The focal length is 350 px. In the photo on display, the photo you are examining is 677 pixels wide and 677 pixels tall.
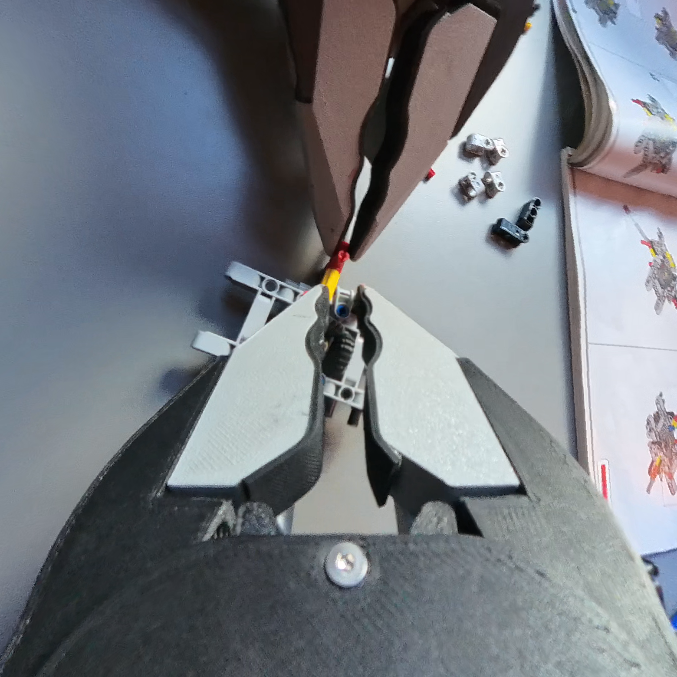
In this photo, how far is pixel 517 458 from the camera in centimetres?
7.0

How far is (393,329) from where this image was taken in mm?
106

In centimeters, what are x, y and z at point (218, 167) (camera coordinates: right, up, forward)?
(-5.8, 8.4, 16.6)

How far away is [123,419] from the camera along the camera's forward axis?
0.147 meters

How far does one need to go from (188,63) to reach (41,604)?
20.8 cm

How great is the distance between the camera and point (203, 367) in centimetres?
15.8

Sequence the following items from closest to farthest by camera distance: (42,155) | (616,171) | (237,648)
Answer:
(237,648) → (42,155) → (616,171)

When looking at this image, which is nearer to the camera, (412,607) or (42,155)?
(412,607)

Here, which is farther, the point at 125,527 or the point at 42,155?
the point at 42,155

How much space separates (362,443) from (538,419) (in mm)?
117

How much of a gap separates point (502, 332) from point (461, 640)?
0.632 ft

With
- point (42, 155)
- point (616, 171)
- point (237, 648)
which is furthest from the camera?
point (616, 171)

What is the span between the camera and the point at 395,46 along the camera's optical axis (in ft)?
0.468

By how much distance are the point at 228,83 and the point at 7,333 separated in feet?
0.490

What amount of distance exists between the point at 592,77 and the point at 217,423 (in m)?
0.311

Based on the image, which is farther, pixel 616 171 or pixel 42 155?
pixel 616 171

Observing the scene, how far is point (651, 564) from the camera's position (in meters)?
0.166

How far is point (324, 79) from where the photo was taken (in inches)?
4.50

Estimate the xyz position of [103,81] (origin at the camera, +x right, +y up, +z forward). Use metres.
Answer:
(-0.105, 0.116, 0.153)

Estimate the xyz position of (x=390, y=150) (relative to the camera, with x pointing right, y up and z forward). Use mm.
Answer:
(22, 78, 139)

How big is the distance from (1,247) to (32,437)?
0.245ft

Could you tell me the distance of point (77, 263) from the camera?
14.5 cm

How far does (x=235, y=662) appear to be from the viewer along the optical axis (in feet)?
0.141
